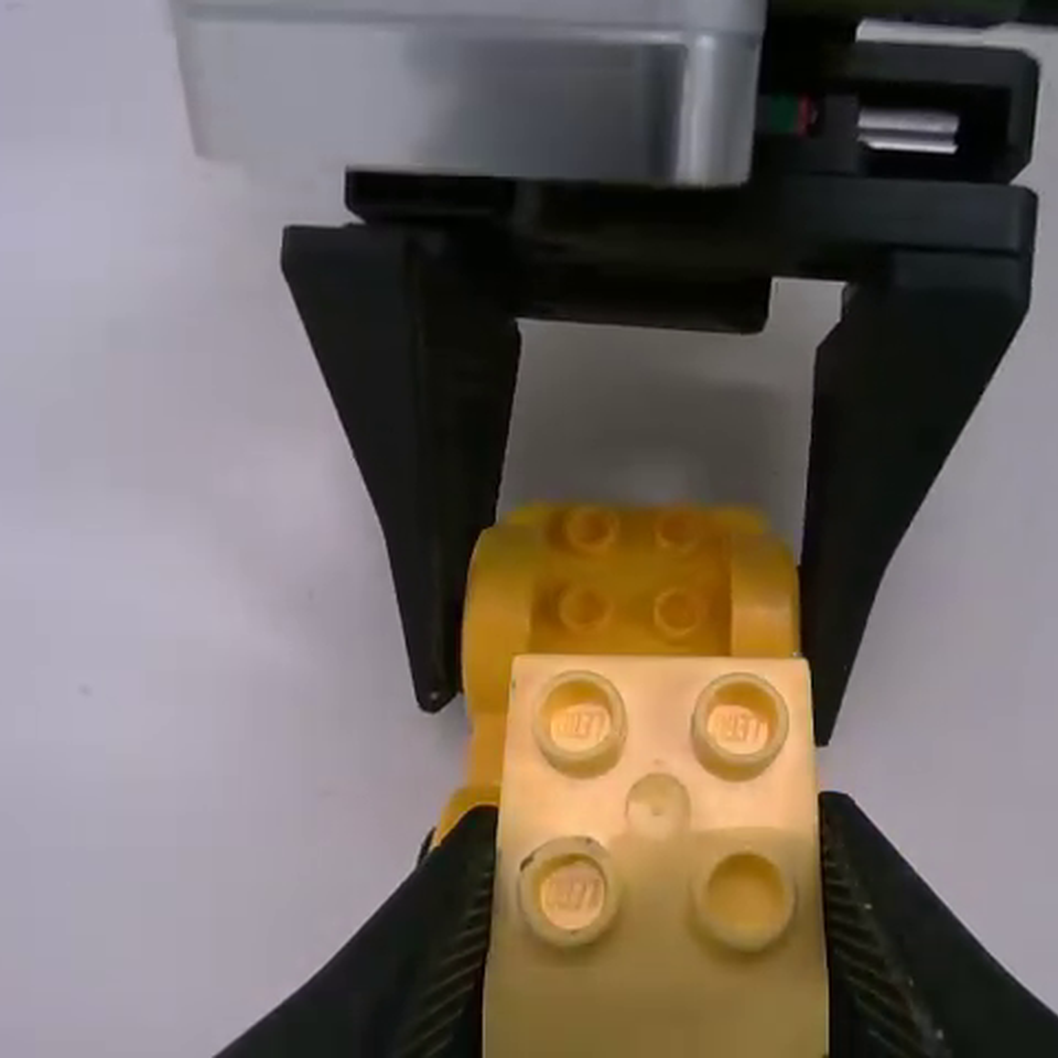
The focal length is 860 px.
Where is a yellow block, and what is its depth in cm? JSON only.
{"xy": [657, 891], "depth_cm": 8.1}
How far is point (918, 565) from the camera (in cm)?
18.1
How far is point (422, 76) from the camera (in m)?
0.079
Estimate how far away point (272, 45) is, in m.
0.080
